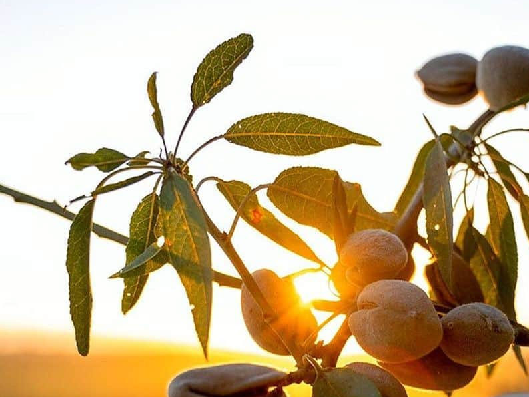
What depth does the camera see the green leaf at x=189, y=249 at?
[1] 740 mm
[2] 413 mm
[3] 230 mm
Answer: [2] 413 mm
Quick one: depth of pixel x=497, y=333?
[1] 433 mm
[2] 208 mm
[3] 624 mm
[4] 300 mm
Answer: [1] 433 mm
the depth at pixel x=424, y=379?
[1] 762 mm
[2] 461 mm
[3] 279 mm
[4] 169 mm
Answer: [2] 461 mm
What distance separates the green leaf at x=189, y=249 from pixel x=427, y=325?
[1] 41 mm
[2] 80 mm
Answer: [2] 80 mm
